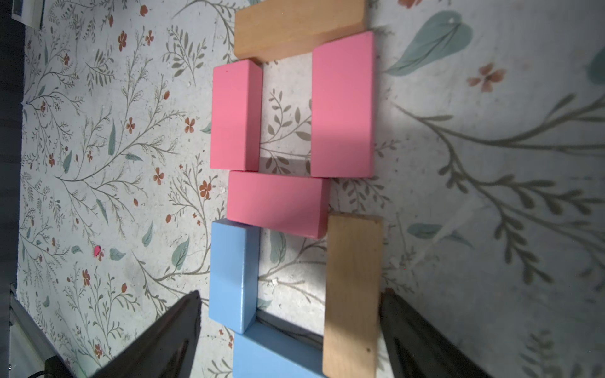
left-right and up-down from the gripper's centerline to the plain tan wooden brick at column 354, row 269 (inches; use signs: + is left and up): [-1.1, +0.4]
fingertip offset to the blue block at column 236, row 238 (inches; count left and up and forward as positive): [+1.4, +0.2, +1.5]
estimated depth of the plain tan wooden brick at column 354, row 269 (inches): 3.9
